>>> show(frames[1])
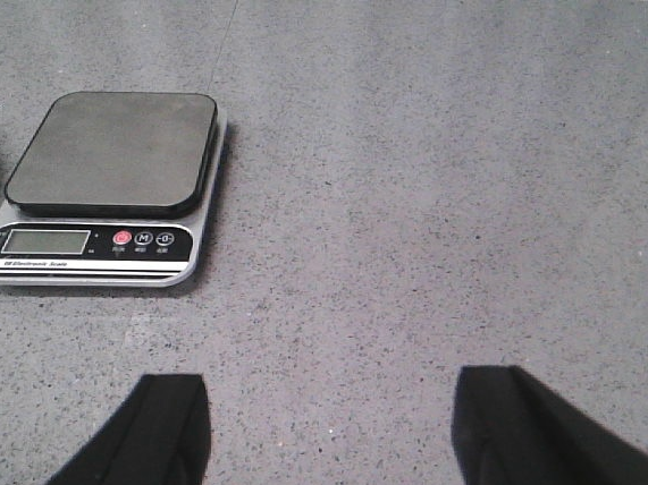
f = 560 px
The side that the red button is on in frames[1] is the left.
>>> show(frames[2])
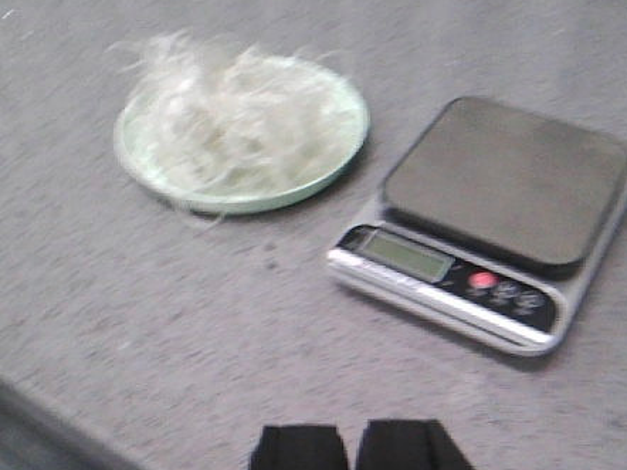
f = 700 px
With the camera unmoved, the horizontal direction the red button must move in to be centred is left.
